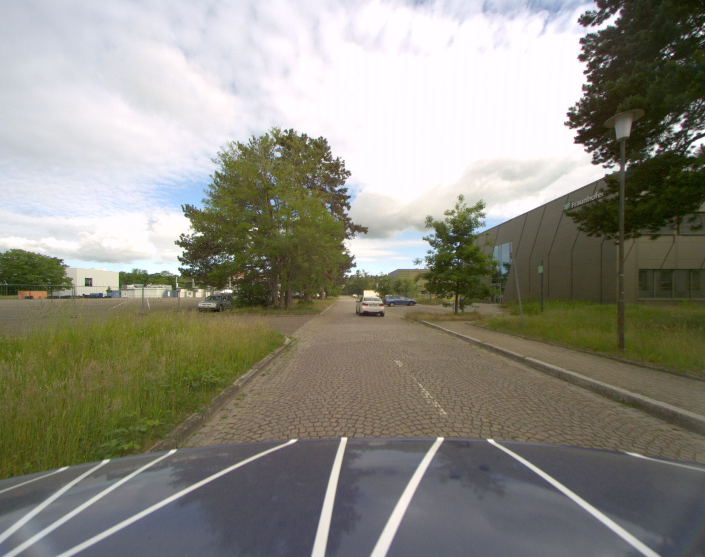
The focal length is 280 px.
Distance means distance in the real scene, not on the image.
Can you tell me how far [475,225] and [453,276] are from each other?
148 inches

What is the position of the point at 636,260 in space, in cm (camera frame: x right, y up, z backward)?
(1987, 122, -2077)

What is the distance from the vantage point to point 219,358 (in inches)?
218

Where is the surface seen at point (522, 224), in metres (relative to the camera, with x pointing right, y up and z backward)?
(18.27, 5.70, -31.75)

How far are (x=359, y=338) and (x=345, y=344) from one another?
1158 mm

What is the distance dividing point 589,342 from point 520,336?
2.24 meters

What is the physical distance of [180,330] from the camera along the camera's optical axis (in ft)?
24.1

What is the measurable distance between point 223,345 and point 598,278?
2691cm

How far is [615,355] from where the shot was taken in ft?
21.7

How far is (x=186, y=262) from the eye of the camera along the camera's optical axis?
28.2 meters

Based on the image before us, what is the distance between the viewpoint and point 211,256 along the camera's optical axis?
26508mm

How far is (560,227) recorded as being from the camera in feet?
86.4

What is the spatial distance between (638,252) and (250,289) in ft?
92.3

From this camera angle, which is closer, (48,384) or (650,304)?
(48,384)

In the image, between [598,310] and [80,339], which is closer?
[80,339]

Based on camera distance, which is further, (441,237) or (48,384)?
(441,237)

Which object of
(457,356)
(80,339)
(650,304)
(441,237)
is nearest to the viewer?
(80,339)

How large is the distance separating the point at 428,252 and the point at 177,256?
23.9 m

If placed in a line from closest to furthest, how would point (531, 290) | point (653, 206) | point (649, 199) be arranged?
1. point (653, 206)
2. point (649, 199)
3. point (531, 290)

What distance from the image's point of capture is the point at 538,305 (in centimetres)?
1964

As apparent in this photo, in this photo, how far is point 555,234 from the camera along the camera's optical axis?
26977 mm

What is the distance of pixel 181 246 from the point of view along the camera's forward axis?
26071 millimetres

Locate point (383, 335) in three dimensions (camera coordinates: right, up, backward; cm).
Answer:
(118, -227, -1109)
